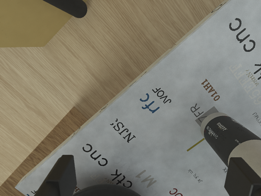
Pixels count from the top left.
How far is it from the fingertips to the bottle? Report lengths in millimeters. No need to be exact.
Answer:
164
